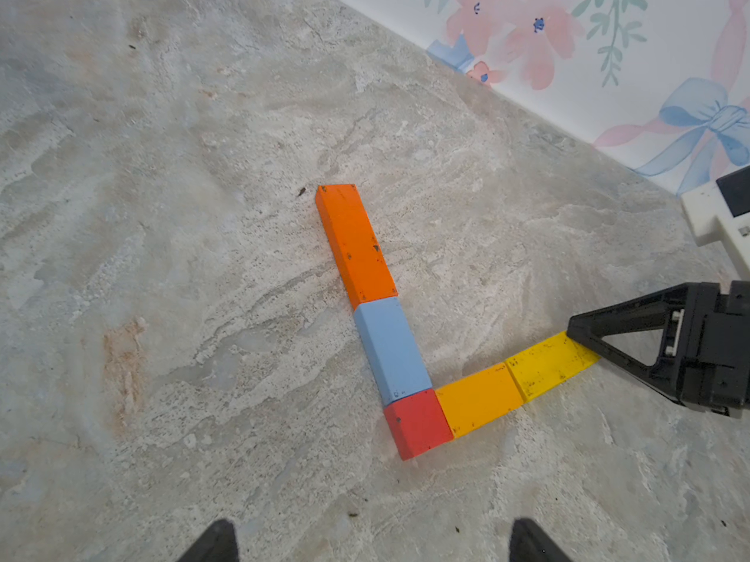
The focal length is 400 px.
Along the direction of approach, how far does the light blue block @ column 382, row 324 lie ahead of the tips (centimetres)? Just the number.
Answer:
15.4
Report the depth value at the long orange block @ column 362, row 268. [centimetres] Just the number.
Answer:
26.0
After going 4.9 centimeters forward, am I still short of the red block @ column 417, row 423? Yes or no?
Answer:
Yes.
How far to go forward till I'm level with the yellow block @ column 484, row 396 (centimetres)? Just the number.
Answer:
13.9
What lateral offset do the fingertips have to make up to be aligned with the red block @ column 417, row 423 (centimetres)? Just the number. Count right as positive.
Answer:
2.4
